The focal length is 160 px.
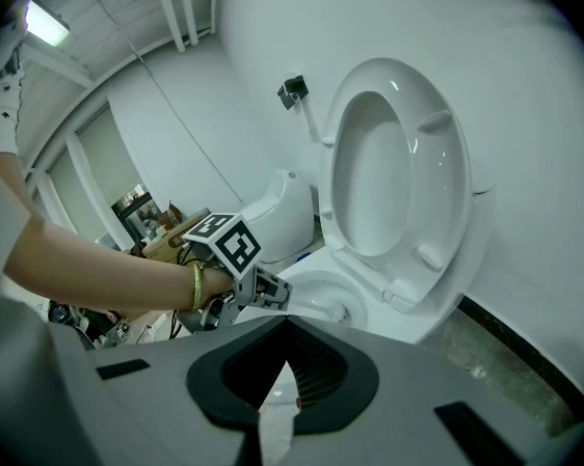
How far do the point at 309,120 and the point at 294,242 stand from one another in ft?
2.688

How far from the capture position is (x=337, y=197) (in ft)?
1.270

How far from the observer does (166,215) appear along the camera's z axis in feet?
4.734

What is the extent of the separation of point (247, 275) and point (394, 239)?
26.4 centimetres

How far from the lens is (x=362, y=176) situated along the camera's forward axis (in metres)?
0.342

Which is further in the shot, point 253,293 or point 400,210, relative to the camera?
point 400,210

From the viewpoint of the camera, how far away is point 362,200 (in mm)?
359

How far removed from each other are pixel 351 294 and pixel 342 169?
1.143 ft

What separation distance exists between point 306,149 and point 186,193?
1.467 meters

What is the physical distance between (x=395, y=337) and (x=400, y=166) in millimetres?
311

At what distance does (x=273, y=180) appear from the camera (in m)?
1.233

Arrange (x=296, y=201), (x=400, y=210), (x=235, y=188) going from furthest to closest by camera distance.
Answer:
(x=235, y=188) > (x=296, y=201) > (x=400, y=210)

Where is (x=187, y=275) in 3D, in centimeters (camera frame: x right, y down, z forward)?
(-13.4, 5.4, 17.6)

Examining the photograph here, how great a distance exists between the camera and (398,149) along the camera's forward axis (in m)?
0.234

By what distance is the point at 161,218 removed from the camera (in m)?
1.455

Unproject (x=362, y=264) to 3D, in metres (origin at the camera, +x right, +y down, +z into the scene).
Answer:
(0.169, 0.074, 0.357)

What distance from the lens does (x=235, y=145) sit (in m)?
1.647

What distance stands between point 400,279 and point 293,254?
970mm

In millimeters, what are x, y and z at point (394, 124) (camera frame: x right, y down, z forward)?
(181, -194, 221)

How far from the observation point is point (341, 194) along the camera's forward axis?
38.6 centimetres

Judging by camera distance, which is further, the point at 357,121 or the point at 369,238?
the point at 369,238

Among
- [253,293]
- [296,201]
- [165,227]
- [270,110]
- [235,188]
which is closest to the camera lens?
[253,293]

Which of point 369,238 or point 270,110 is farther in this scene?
point 270,110
